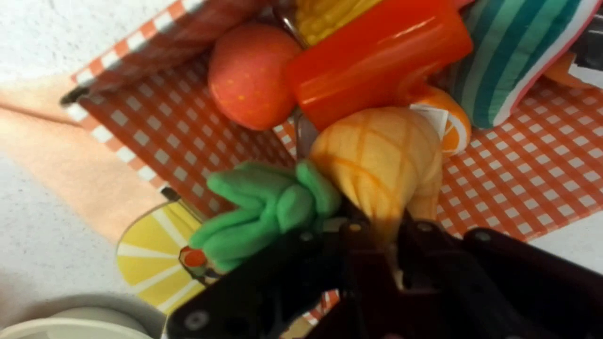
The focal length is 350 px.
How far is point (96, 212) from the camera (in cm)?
26.0
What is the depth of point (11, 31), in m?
0.192
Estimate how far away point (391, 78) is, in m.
0.154
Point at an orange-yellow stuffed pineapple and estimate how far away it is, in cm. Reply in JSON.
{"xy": [386, 155], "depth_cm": 13.6}
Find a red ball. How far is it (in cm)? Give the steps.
Location: (254, 78)
Opposite edges: (247, 127), (259, 22)
Apparent span = sqrt((259 - 247)^2 + (127 - 22)^2) = 106 px
Real span: about 5.1 cm
Depth = focal length * real span / apparent span = 350 * 5.1 / 106 = 16.8 cm
